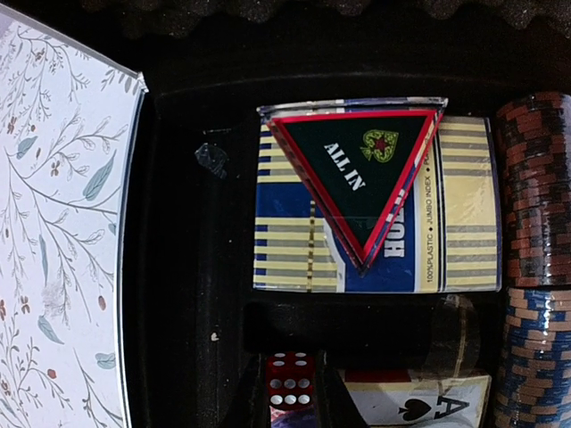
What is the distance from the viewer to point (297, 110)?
106mm

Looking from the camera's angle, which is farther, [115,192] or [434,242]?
[115,192]

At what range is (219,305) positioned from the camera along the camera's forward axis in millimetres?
125

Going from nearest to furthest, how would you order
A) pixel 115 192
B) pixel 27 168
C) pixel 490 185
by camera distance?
pixel 490 185 < pixel 115 192 < pixel 27 168

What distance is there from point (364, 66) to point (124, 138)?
0.137 metres

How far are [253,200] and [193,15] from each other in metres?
0.078

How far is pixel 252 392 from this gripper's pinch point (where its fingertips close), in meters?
0.029

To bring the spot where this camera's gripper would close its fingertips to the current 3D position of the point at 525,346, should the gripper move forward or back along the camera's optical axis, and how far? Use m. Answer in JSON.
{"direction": "back", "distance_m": 0.019}

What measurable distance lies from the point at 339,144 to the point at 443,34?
0.058 metres

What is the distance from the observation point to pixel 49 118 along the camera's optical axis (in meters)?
0.178

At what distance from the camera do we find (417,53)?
0.297 ft

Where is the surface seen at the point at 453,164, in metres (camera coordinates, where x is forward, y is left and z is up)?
(0.097, -0.060, 0.017)

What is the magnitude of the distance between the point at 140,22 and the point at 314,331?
13.5 cm

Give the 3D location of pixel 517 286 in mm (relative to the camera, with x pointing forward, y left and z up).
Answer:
(85, -82, -26)

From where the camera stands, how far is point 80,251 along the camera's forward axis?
0.498 feet

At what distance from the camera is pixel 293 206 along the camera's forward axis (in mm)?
106

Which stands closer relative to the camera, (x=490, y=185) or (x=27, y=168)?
(x=490, y=185)

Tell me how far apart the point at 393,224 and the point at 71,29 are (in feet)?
0.420

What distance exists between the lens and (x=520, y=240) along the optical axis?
0.084 metres

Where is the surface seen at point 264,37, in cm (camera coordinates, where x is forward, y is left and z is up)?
(10.1, 0.8, 6.5)

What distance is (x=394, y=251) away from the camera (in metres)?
0.097

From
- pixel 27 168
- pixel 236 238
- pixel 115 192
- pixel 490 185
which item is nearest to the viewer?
pixel 490 185

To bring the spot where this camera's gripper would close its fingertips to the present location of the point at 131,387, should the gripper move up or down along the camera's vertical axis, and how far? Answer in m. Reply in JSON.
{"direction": "down", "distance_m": 0.021}

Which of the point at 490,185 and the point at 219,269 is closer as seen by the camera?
the point at 490,185

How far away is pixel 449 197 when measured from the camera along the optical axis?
9.6 cm

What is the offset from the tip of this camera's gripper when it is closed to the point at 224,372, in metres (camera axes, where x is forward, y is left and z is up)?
(0.026, 0.029, -0.018)
